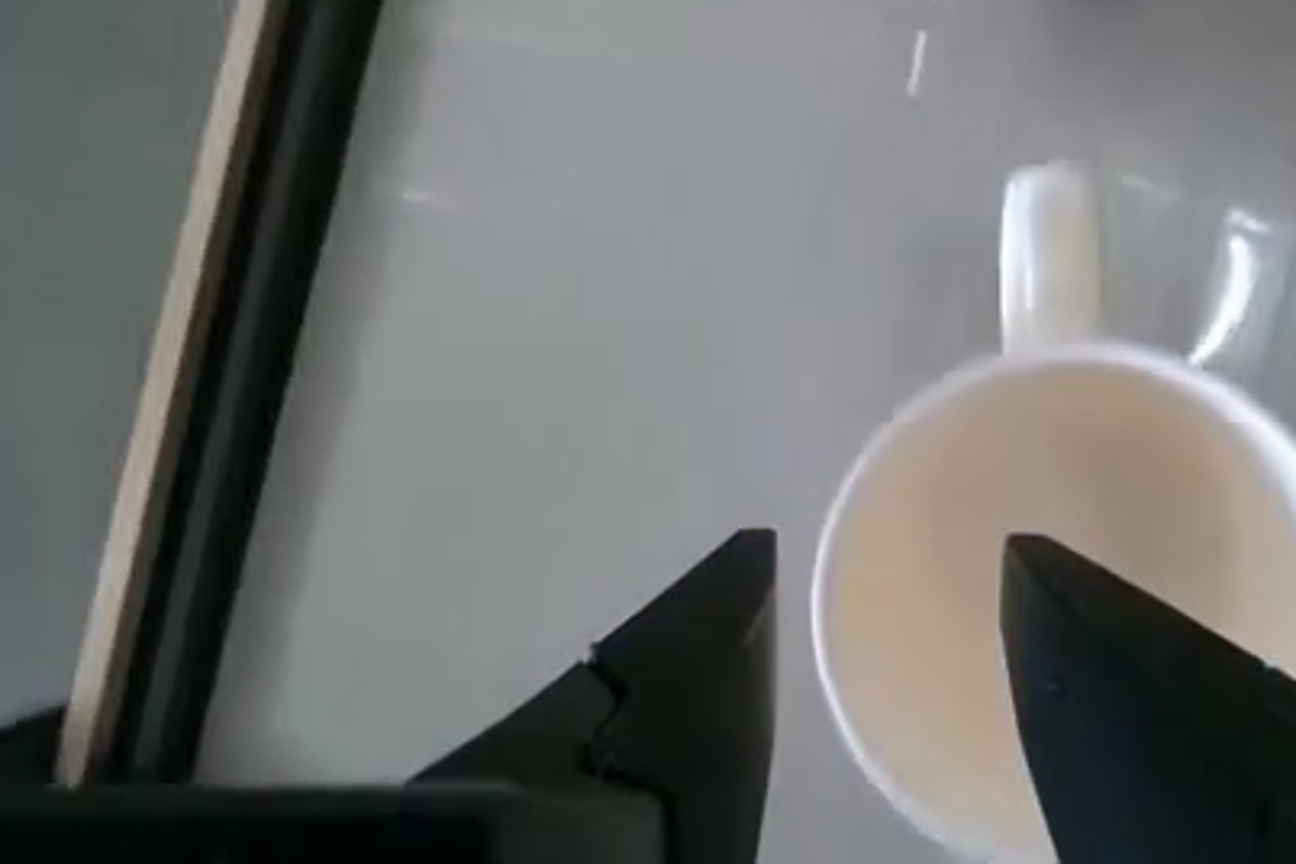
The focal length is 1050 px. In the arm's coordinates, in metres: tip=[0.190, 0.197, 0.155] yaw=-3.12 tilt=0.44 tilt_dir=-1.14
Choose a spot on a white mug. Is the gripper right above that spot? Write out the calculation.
White mug: pixel (1081, 443)
Where the gripper would land: (935, 531)
Error right in the image ≈ 0.024 m
Error up in the image ≈ 0.014 m
Image right, in the arm's axes = (cos(yaw), sin(yaw)) = (cos(-3.12), sin(-3.12)) = (-1.000, -0.022)
Image up, in the arm's axes = (-sin(yaw), cos(yaw)) = (0.022, -1.000)
Move = error right × image right + error up × image up = 0.024 × (-1.000, -0.022) + 0.014 × (0.022, -1.000) = (-0.024, -0.015) m
New position = tip + move = (0.190, 0.197) + (-0.024, -0.015) = (0.166, 0.182) m
Distance to move = √((-0.024)² + (-0.015)²) = 0.028 m
Lined up (within 0.02 m)? 0.028 ≥ 0.02, so no
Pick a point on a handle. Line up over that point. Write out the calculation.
Handle: pixel (1052, 298)
Where the gripper would land: (935, 531)
Error right in the image ≈ 0.020 m
Error up in the image ≈ 0.039 m
Image right, in the arm's axes = (cos(yaw), sin(yaw)) = (cos(-3.12), sin(-3.12)) = (-1.000, -0.022)
Image up, in the arm's axes = (-sin(yaw), cos(yaw)) = (0.022, -1.000)
Move = error right × image right + error up × image up = 0.020 × (-1.000, -0.022) + 0.039 × (0.022, -1.000) = (-0.019, -0.039) m
New position = tip + move = (0.190, 0.197) + (-0.019, -0.039) = (0.171, 0.158) m
Distance to move = √((-0.019)² + (-0.039)²) = 0.043 m
Lined up before moving (within 0.02 m)? 0.043 ≥ 0.02, so no
